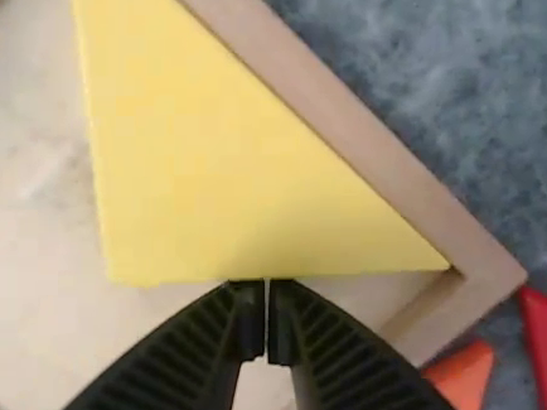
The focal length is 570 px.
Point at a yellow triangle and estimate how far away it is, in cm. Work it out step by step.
Location: (217, 184)
Edge pixels: (102, 236), (256, 78)
Apparent size = √((256 − 102)² + (236 − 78)²) = 221 px
Real size ≈ 4.6 cm
Depth = focal length × real size ÷ apparent size = 570 × 4.6 ÷ 221 = 11.9 cm
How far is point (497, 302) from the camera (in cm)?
13.6
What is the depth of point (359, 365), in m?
0.10
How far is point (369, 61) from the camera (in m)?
0.12
